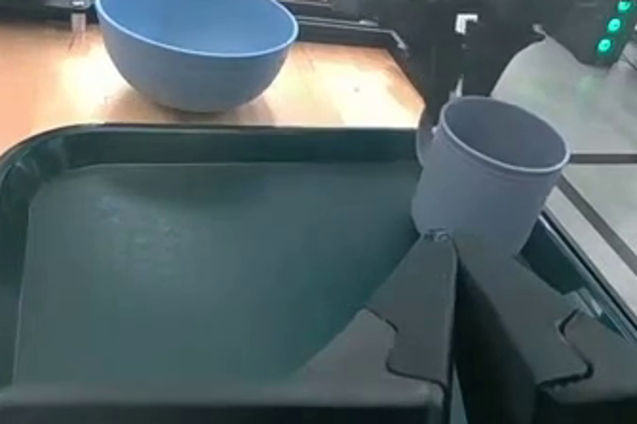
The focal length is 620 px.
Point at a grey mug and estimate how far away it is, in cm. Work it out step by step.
Pixel: (504, 135)
Edges: (420, 156), (551, 189)
Span in pixels = √((551 - 420)² + (189 - 156)²) = 135 px
Actual span ≈ 8.7 cm
Depth = focal length × actual span / span in pixels = 620 × 8.7 / 135 = 40.0 cm
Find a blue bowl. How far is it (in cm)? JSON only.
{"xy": [196, 33], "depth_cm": 53.2}
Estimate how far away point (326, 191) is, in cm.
44.7
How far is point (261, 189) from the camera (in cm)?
42.9
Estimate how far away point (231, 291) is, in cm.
34.6
